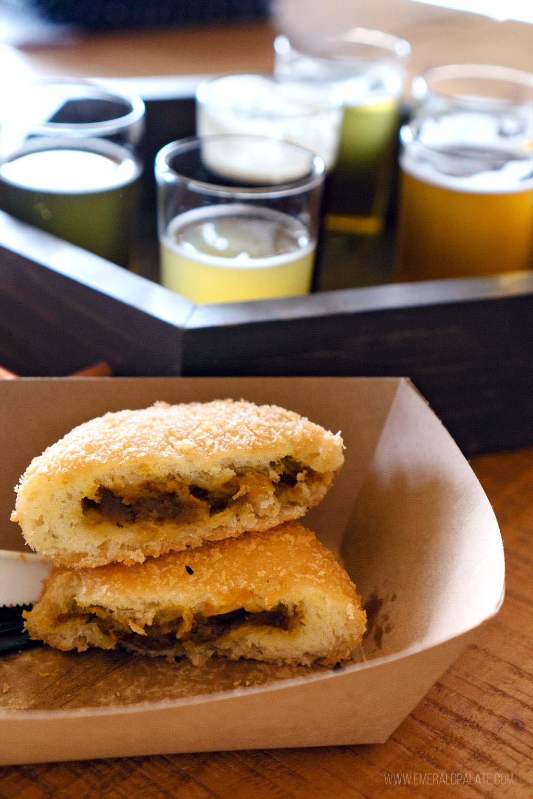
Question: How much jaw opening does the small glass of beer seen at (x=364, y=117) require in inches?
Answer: Close to 2.1in.

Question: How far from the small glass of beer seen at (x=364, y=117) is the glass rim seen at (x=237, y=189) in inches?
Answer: Somewhere around 5.6in.

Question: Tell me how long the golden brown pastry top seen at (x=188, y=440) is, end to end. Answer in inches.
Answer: It comes to about 3.3in.

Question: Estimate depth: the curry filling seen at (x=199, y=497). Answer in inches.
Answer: I'd estimate 12.8in.

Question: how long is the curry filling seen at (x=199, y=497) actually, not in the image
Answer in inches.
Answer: I'd guess 2.6in.

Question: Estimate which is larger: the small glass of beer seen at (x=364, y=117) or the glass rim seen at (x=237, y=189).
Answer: The small glass of beer is the larger one.

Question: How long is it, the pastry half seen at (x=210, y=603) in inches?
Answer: Approximately 3.4in.

